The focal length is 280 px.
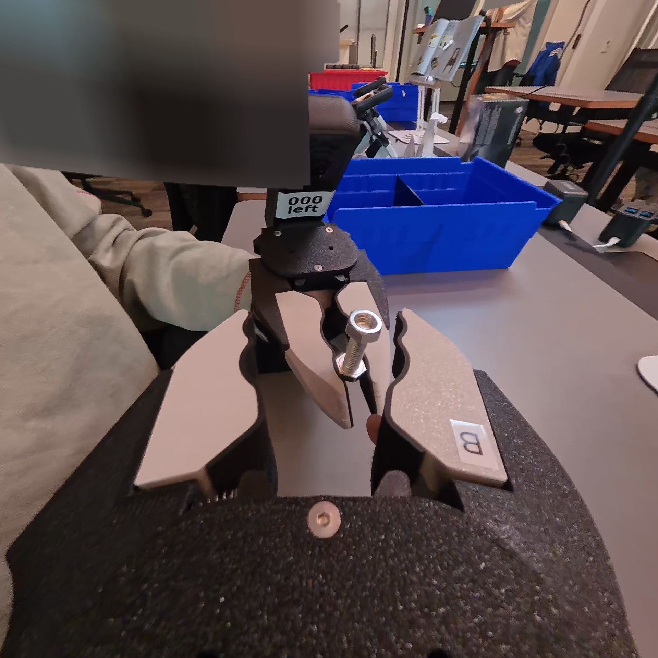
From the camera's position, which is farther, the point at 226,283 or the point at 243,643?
the point at 226,283

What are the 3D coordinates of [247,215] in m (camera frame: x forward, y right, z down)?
(0.544, -0.161, -0.224)

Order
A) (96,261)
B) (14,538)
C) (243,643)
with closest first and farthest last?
(243,643) → (14,538) → (96,261)

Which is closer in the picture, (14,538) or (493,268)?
(14,538)

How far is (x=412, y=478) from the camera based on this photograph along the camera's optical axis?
69 millimetres

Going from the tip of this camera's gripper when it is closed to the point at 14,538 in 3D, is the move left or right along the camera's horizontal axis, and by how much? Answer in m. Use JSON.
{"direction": "left", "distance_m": 0.165}

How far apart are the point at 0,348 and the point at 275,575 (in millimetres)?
225

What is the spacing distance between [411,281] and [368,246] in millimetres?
84

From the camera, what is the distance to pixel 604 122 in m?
1.53

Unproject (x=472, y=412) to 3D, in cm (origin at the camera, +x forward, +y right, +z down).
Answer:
(7.5, 3.9, 2.3)

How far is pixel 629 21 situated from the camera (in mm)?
3672

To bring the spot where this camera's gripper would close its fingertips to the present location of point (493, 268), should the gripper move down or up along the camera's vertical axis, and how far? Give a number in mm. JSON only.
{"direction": "up", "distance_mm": 82}

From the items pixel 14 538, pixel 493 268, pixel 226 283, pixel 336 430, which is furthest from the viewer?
pixel 493 268

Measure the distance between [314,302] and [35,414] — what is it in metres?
0.19

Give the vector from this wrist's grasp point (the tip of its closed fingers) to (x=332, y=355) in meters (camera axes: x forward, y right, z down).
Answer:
(0.018, 0.004, 0.024)

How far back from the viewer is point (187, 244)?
295 millimetres

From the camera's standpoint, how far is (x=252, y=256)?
0.894ft

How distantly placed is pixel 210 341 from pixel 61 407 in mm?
169

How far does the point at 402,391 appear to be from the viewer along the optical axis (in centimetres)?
8.2

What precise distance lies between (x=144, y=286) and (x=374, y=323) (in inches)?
10.38

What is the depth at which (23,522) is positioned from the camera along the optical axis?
0.15 metres

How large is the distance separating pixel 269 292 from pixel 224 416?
11.6 cm

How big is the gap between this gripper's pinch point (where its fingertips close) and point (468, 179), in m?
0.51

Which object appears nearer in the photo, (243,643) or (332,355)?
(243,643)

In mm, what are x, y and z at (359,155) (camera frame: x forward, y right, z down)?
(815, 91, -512)

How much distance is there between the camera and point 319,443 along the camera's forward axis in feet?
0.75

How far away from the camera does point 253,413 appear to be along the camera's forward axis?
0.07 metres
